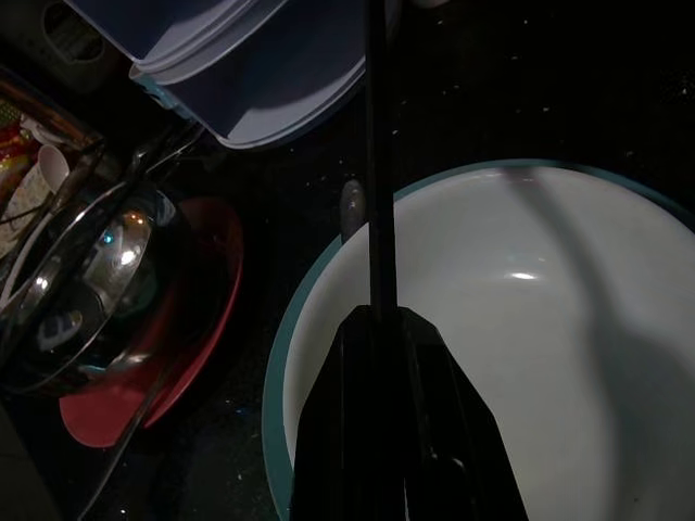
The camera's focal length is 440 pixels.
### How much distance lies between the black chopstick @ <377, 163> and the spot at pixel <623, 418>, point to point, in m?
The distance separating the black chopstick @ <377, 163> and the spot at pixel <623, 418> is roughly 0.123 metres.

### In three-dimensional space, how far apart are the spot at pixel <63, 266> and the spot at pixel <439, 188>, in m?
In the real scene, the spot at pixel <63, 266> and the spot at pixel <439, 188> are separated by 0.295 metres, point to point.

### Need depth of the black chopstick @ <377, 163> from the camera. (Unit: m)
The black chopstick @ <377, 163> is at a depth of 0.106 metres.

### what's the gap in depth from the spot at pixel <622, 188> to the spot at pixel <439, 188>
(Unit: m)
The spot at pixel <439, 188> sits deeper in the scene than the spot at pixel <622, 188>, by 0.043 metres.

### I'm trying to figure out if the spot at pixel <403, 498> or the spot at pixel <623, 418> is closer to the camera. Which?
Of the spot at pixel <623, 418> and the spot at pixel <403, 498>, the one nearer the lens is the spot at pixel <403, 498>.

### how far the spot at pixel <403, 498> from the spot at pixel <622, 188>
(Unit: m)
Going straight from the spot at pixel <403, 498> to the spot at pixel <622, 188> covers 0.121 metres.

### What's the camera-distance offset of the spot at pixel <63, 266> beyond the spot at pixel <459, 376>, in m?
From the camera, the spot at pixel <63, 266> is more distant than the spot at pixel <459, 376> by 0.254 metres.

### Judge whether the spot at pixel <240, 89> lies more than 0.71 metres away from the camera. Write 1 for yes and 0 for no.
0

